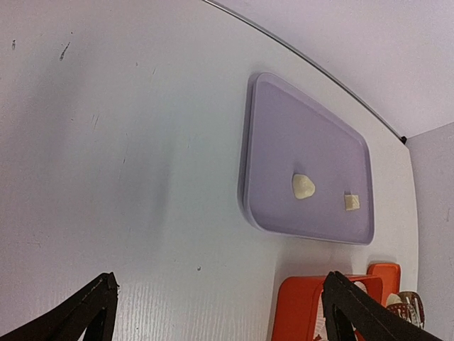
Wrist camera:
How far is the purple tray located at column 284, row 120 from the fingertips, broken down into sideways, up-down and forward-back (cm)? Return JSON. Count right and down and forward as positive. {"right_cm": 9.0, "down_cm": -0.5, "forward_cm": 26.4}
